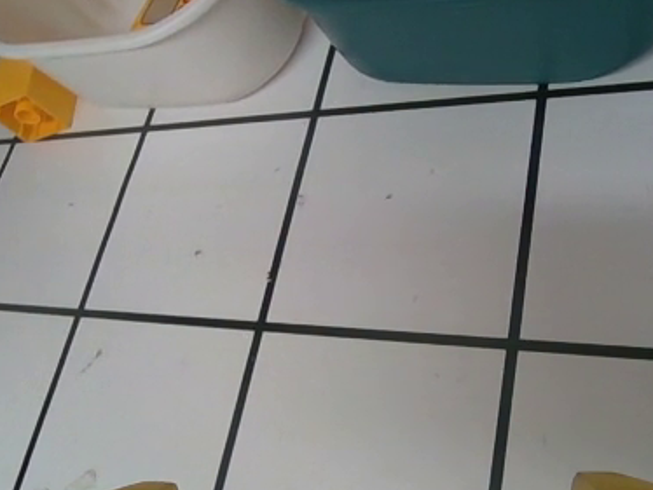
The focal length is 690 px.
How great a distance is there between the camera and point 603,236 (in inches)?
8.92

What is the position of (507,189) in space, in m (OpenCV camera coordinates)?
(0.066, -0.020, 0.250)

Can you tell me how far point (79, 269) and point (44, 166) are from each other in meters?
0.080

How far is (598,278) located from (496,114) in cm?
8.0

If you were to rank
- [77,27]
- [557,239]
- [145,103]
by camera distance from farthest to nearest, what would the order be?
[77,27], [145,103], [557,239]

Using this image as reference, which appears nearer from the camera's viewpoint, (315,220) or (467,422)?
(467,422)

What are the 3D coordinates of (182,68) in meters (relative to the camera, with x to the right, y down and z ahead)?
(-0.062, -0.077, 0.305)

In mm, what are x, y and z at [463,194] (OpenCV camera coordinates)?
(52, -19, 258)

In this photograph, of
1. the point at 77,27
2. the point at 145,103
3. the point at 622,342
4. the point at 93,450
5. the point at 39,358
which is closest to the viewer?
the point at 622,342

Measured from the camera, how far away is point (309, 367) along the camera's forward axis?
254 millimetres

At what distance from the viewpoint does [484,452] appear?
0.213 metres

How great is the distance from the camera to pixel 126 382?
0.289 meters

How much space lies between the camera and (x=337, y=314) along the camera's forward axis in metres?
0.259

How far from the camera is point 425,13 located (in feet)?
0.743

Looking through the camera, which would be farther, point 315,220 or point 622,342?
point 315,220

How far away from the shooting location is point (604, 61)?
0.240 m

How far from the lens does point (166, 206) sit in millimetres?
325

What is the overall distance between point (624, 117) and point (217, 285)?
0.171m

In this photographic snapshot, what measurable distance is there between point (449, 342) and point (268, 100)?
0.153 m

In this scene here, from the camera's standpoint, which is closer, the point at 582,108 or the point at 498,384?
the point at 498,384

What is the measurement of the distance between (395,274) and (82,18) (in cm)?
25.3

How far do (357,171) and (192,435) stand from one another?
12.3 centimetres

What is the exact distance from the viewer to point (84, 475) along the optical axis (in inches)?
10.94
